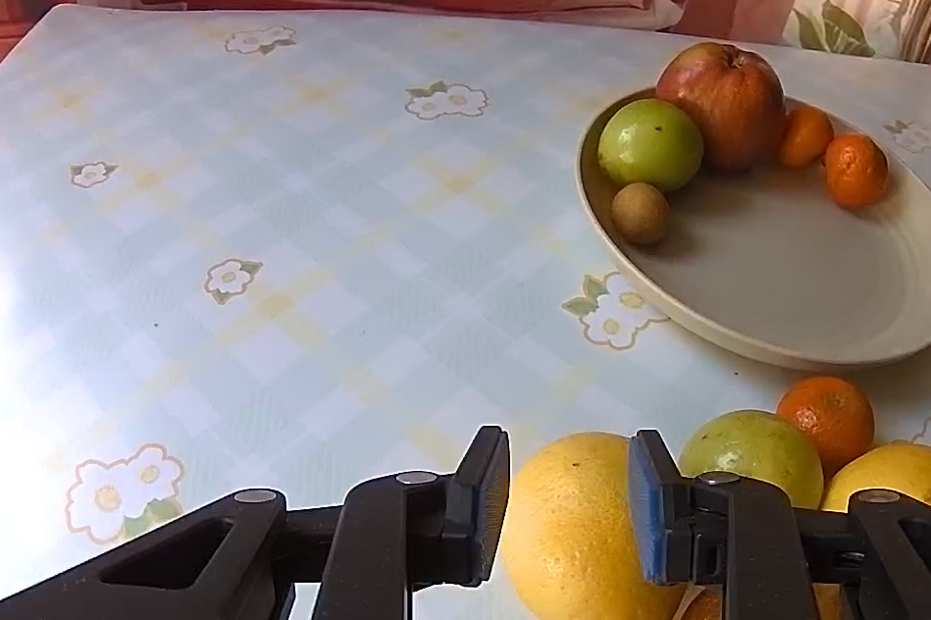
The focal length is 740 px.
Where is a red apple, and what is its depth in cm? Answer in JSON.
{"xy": [728, 87], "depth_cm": 34.0}
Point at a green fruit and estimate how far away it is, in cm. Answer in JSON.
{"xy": [652, 140], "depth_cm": 32.5}
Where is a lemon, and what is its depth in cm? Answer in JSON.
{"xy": [924, 473], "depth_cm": 19.9}
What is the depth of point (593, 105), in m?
0.414
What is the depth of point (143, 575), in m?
0.072
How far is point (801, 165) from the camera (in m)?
0.381
